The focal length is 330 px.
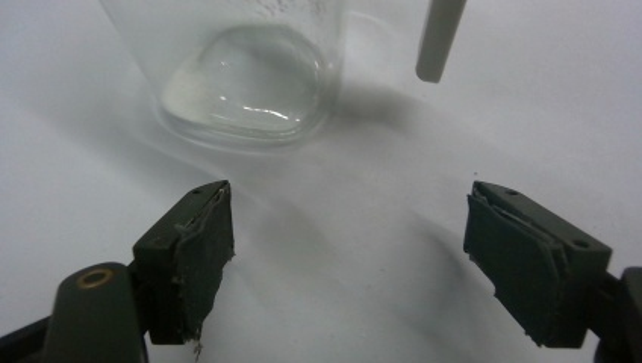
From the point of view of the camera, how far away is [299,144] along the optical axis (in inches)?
5.22

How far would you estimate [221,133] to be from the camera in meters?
0.135

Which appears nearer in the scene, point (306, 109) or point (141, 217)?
point (141, 217)

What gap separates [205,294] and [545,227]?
7.2 cm

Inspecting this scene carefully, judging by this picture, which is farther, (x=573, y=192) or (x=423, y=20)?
(x=423, y=20)

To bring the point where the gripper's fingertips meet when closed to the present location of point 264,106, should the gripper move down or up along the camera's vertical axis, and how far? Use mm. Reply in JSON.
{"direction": "up", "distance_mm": 38}

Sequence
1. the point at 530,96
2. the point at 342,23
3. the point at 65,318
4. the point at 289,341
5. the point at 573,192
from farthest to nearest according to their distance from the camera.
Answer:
the point at 342,23 → the point at 530,96 → the point at 573,192 → the point at 289,341 → the point at 65,318

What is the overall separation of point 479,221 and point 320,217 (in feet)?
0.173

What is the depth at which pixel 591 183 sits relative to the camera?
4.93 inches

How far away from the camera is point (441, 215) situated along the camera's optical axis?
0.386 ft

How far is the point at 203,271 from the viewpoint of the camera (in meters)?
0.070

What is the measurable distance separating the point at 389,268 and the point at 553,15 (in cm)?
17.2

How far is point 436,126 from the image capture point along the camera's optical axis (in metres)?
0.138

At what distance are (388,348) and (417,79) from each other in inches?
4.47

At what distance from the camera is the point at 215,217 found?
0.077 m

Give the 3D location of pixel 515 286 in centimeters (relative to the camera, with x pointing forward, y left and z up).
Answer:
(7.1, -4.3, -2.3)

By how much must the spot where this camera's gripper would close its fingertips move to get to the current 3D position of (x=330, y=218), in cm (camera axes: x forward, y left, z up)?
(0.5, 0.5, -0.7)

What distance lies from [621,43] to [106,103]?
0.250 meters

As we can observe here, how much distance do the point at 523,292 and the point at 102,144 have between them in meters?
0.151

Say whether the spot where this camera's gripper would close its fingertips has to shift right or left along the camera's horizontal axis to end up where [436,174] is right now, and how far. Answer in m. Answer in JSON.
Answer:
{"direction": "right", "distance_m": 0.036}

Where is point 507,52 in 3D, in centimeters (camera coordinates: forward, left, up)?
(16.2, -9.3, 6.4)

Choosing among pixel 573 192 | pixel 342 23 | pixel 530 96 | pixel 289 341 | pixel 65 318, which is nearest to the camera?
pixel 65 318

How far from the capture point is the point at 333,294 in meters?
0.104

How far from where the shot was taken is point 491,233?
0.258 feet

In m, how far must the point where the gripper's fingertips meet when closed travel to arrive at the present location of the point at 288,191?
0.023

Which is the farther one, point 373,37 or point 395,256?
point 373,37

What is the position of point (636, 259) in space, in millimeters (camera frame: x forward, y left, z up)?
(111, -107, -27)
